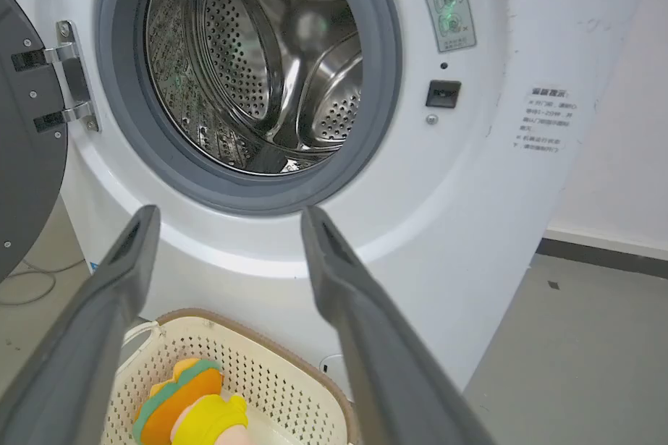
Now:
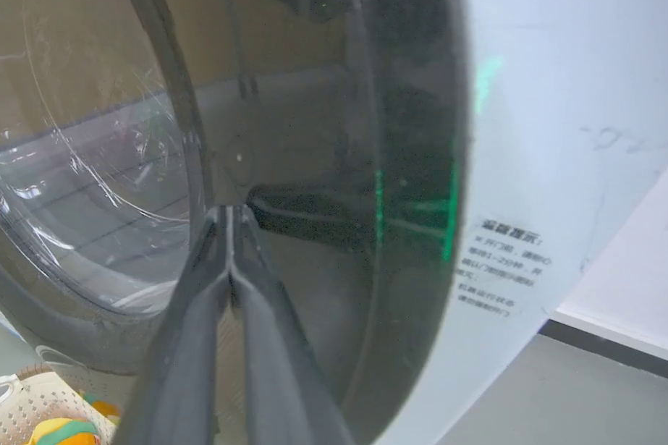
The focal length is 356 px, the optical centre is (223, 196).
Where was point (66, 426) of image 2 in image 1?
[198, 364]
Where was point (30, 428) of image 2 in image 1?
[169, 369]
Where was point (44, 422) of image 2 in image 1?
[180, 362]
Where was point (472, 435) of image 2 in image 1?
[547, 352]
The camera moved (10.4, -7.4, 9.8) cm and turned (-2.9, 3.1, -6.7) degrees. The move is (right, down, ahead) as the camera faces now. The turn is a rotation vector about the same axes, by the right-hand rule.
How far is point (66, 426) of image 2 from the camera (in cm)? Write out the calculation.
Same point in image 1: (198, 364)
Lens distortion: small
Corrected for the turn = (198, 364) rotated by (2.9, -3.1, 6.7) degrees = (161, 338)
Disparity in x = 161 - 66 = 95 px
Pixels from centre = 161 - 223 = -62 px
Depth = (focal length · move right - pixels from centre · move ahead) / disparity = (356 · 10.4 - (-62) · 9.8) / 95 = (3702.4 - (-607.6)) / 95 = 4310 / 95 = 45.4 cm
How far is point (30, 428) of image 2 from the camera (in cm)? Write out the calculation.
Same point in image 1: (169, 369)
Lens distortion: too large to triangulate
Depth ≈ 44.2 cm
